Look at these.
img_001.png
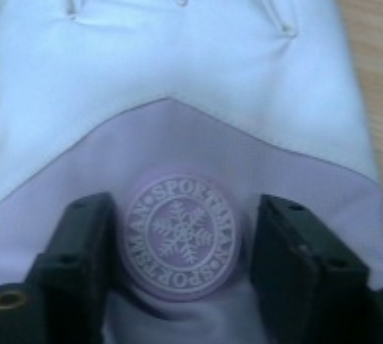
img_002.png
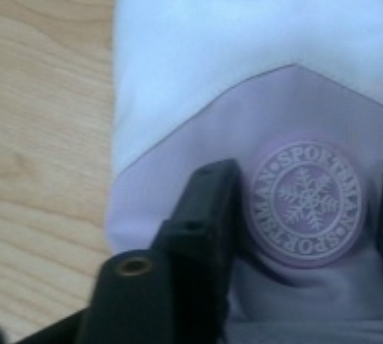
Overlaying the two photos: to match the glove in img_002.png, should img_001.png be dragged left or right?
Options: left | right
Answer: right
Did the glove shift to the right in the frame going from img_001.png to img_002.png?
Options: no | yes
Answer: yes
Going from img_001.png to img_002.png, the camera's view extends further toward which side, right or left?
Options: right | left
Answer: left
